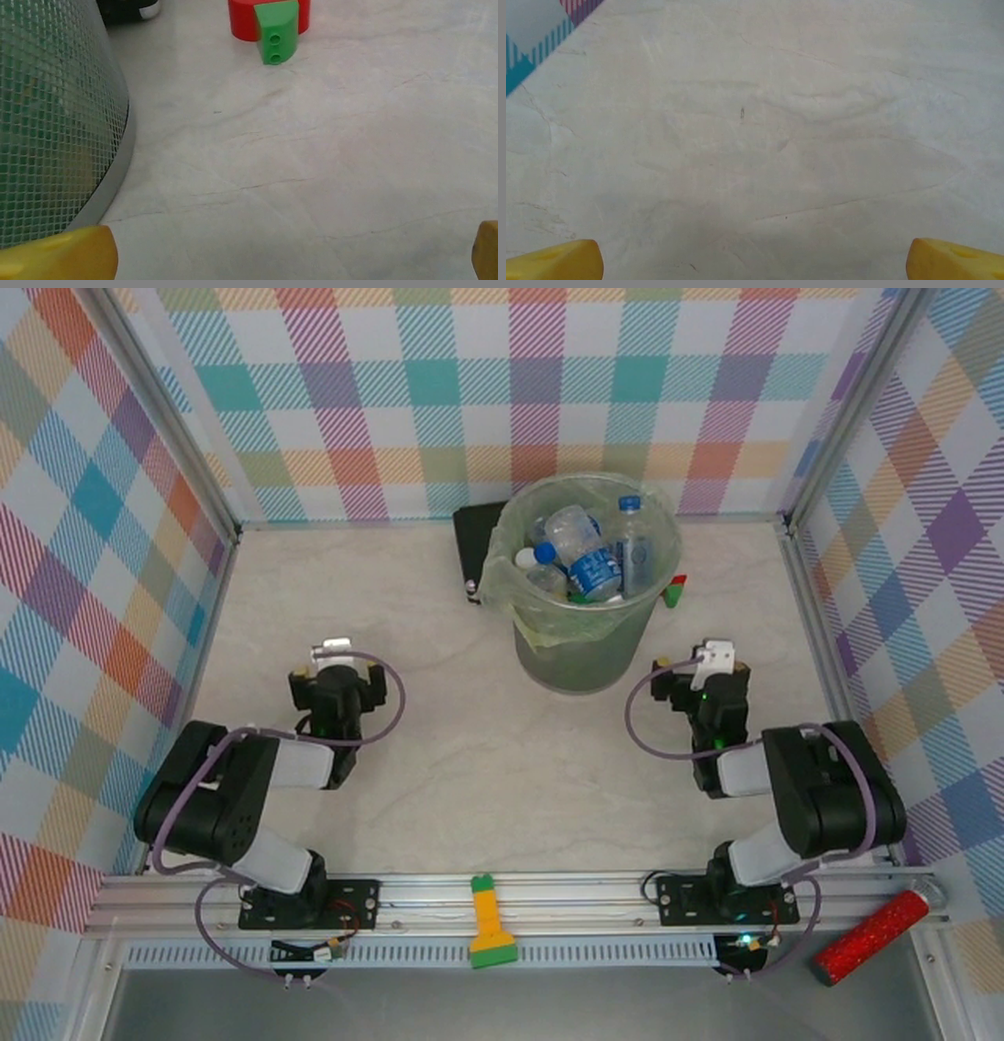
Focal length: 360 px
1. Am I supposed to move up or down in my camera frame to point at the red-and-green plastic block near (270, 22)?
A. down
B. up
B
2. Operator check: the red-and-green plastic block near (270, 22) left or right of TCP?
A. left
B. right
A
